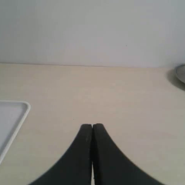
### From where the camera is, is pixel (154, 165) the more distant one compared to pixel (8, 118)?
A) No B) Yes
A

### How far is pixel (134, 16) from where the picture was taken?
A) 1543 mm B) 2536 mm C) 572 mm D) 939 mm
C

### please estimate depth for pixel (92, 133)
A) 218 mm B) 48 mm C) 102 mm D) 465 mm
C

